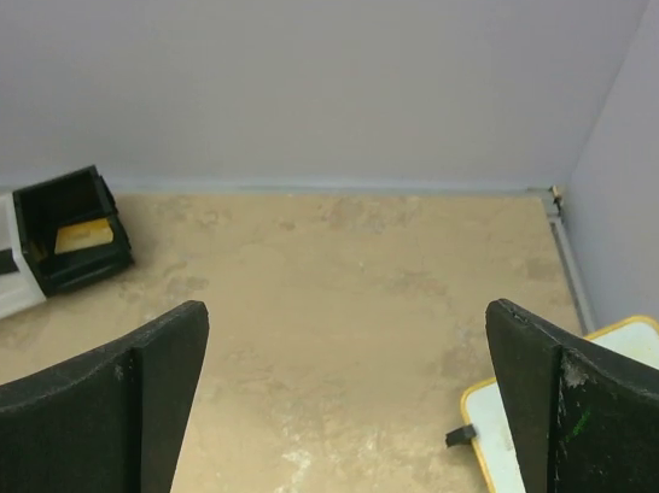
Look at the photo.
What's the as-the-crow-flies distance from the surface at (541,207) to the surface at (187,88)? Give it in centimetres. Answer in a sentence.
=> The distance is about 56.3 cm.
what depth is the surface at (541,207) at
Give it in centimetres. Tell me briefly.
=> Estimated at 73.3 cm.
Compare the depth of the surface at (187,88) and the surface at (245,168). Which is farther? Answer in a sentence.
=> The more distant is the surface at (245,168).
